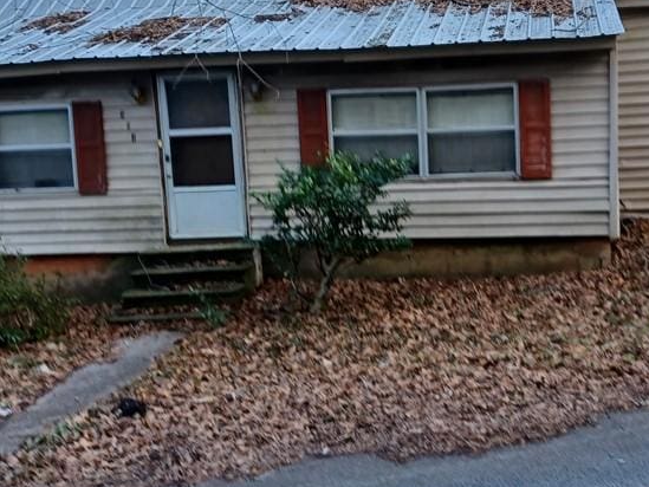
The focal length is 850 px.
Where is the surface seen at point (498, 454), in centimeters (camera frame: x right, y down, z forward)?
(102, 124, 492)

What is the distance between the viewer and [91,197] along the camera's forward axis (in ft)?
35.8

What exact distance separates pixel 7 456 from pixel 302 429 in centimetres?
194

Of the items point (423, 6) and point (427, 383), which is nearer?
point (427, 383)

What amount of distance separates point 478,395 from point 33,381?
4.06 metres

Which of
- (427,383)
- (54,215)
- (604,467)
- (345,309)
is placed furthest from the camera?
(54,215)

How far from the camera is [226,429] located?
5.84 metres

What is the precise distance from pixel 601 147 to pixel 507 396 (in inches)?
187

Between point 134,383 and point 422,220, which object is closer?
point 134,383

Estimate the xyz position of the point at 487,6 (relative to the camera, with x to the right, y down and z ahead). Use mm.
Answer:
(2100, -3059, 10669)

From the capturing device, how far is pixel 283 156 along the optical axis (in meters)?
10.5

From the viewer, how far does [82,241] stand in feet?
36.0

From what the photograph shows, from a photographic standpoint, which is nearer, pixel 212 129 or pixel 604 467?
pixel 604 467

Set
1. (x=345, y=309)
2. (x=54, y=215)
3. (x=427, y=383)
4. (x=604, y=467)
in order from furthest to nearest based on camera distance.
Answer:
(x=54, y=215)
(x=345, y=309)
(x=427, y=383)
(x=604, y=467)

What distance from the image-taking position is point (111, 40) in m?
10.8

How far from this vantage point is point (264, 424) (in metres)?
5.87

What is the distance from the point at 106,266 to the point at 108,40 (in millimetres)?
2827

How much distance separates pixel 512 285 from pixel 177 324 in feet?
12.4

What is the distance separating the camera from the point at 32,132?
11038 millimetres

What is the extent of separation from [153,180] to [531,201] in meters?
4.64

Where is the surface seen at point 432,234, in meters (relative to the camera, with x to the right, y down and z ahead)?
(1.30, -0.11, 10.12)

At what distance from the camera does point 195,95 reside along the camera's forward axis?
1065 centimetres

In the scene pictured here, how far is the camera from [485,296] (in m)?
9.20
